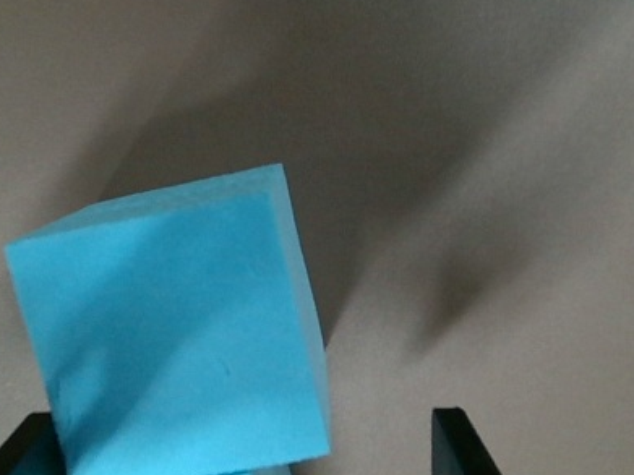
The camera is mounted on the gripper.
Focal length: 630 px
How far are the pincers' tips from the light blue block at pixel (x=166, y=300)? The gap is 2.1 inches.
